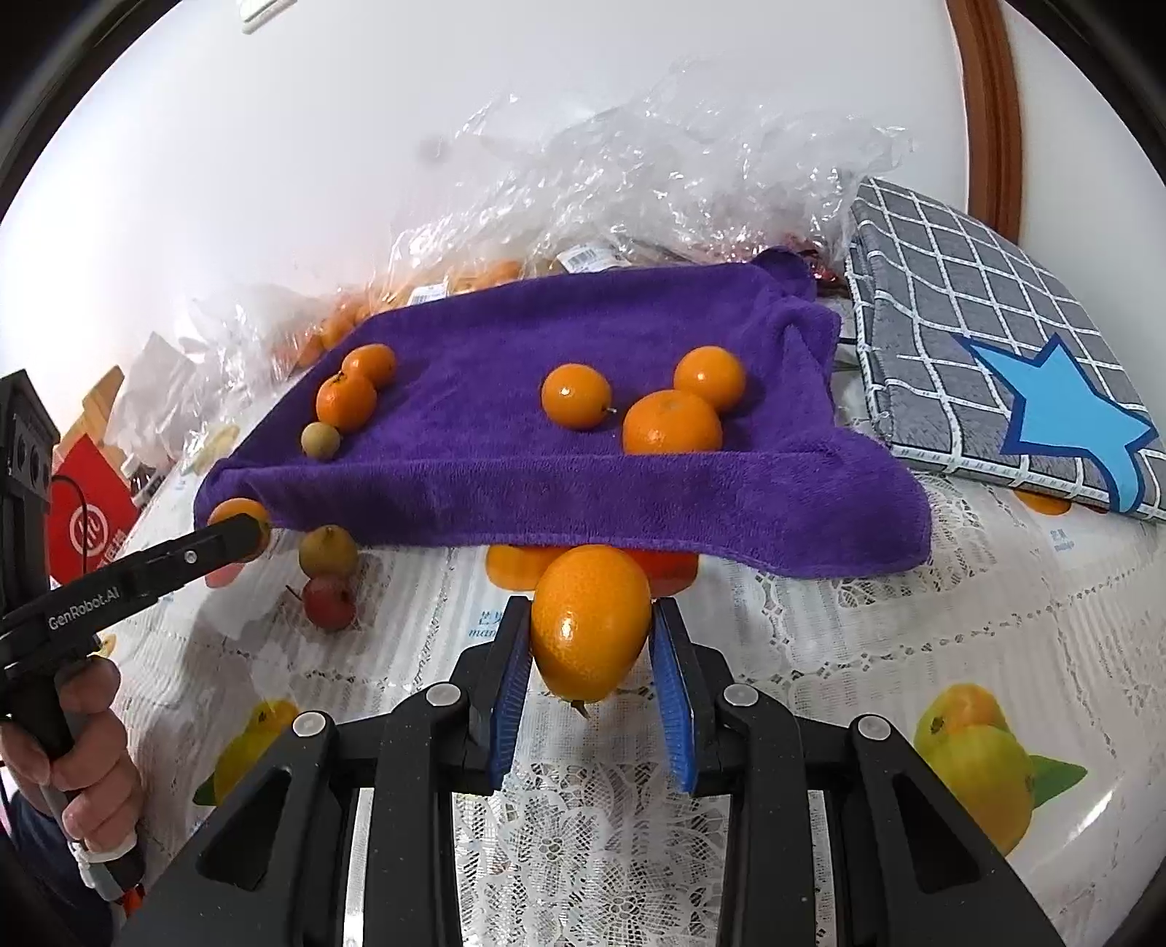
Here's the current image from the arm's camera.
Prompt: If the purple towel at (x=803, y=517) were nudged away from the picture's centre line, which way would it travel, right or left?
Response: Right.

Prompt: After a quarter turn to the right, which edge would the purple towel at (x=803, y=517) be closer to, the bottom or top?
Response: Bottom.

